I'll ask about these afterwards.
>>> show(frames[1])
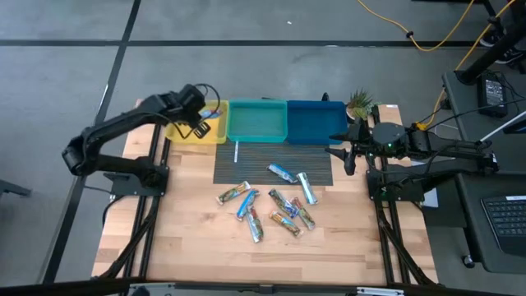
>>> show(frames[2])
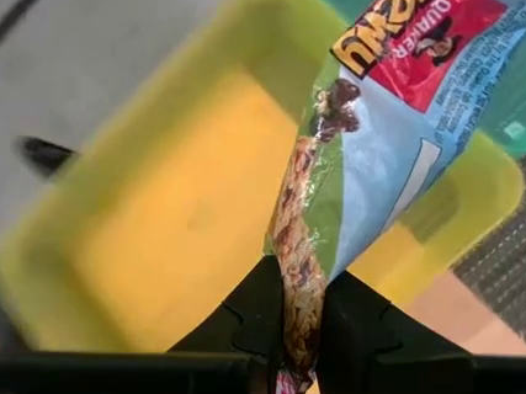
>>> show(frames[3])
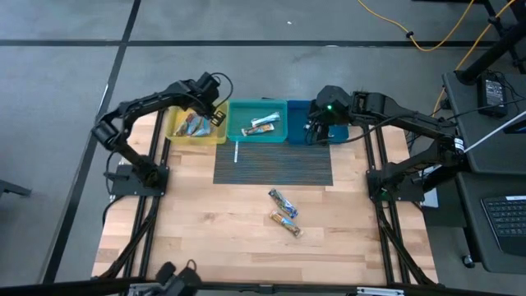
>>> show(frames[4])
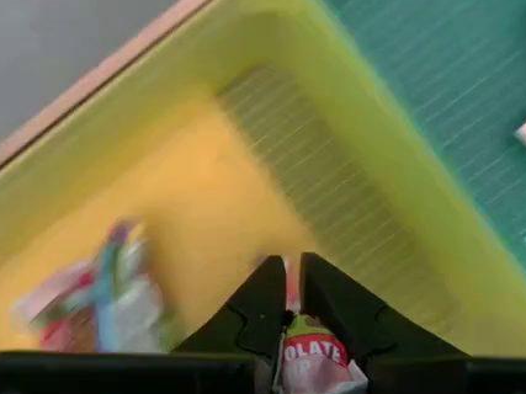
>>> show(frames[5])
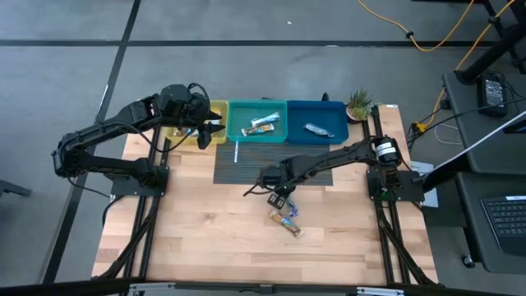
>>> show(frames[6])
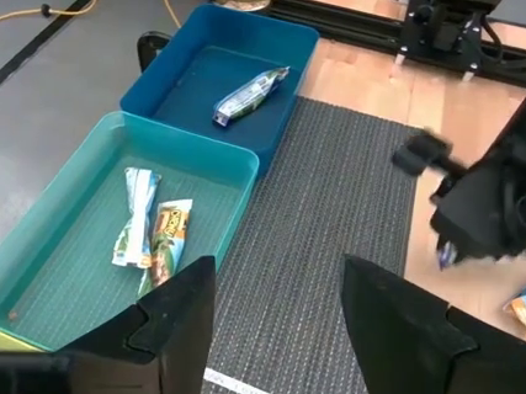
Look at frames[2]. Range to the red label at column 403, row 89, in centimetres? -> 8.8 centimeters.
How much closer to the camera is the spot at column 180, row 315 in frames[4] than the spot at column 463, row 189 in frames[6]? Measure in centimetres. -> 10.7 centimeters.
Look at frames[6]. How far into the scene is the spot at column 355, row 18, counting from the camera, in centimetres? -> 70.1 centimeters.
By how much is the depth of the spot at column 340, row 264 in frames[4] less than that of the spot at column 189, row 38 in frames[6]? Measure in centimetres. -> 37.8 centimeters.
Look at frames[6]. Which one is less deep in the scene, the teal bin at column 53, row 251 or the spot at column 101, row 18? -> The teal bin at column 53, row 251.
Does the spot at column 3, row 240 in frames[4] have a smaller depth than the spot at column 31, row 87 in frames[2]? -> Yes.
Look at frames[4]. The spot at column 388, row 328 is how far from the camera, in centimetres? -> 6.6 centimeters.
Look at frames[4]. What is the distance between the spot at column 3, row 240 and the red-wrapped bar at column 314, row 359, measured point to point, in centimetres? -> 18.9 centimeters.
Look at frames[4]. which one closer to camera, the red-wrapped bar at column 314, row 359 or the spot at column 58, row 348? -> The red-wrapped bar at column 314, row 359.
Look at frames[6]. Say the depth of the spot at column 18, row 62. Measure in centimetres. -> 183.0 centimeters.
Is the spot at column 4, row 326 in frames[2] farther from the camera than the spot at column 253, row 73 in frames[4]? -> Yes.
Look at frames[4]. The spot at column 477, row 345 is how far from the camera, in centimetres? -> 19.8 centimeters.
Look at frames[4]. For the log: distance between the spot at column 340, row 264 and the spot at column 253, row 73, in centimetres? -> 10.6 centimeters.
